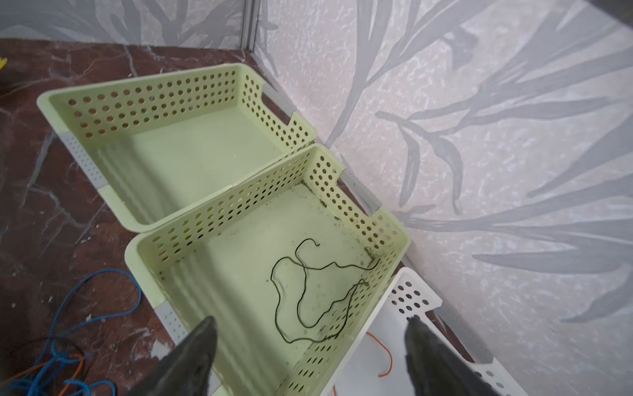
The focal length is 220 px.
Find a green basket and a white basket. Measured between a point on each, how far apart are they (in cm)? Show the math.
Green basket: at (165, 138), depth ≈ 37.2 cm
White basket: at (366, 360), depth ≈ 29.7 cm
Difference in the image plane ≈ 43.4 cm
Depth difference = 37.2 - 29.7 = 7.5 cm
Distance = √(difference in the image plane² + depth difference²) = √(43.4² + 7.5²) = 44.0 cm
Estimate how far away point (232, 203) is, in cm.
29.5
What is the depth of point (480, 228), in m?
0.34
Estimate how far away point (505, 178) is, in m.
0.30
